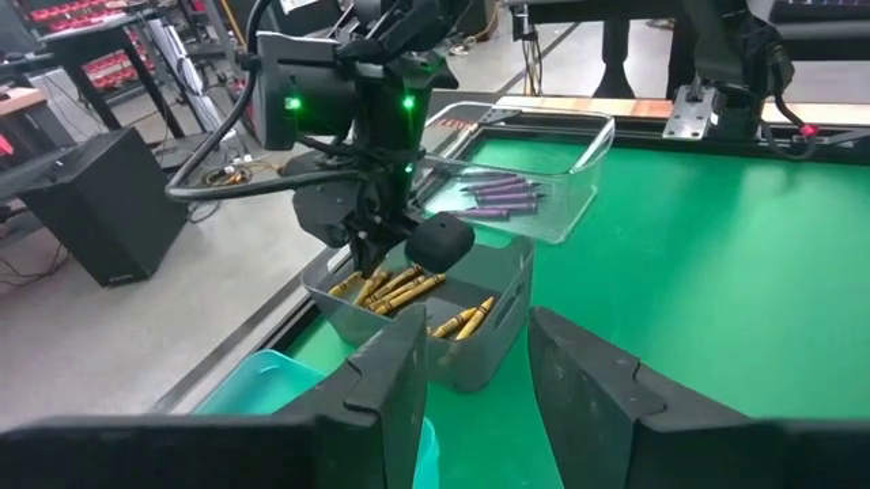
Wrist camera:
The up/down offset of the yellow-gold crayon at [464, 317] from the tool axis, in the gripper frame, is 0.157m down.
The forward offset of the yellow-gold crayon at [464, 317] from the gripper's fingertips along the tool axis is 0.290m.
